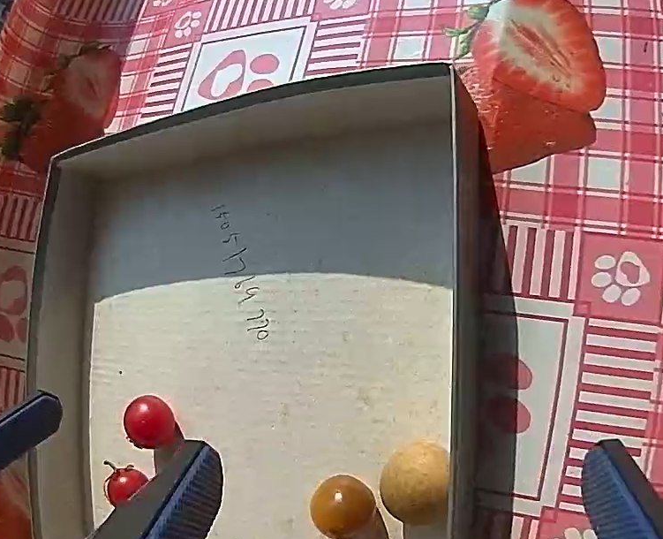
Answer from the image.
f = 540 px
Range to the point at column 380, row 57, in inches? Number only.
8.3
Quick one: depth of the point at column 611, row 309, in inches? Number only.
6.1
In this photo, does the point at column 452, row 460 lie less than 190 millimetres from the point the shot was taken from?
yes
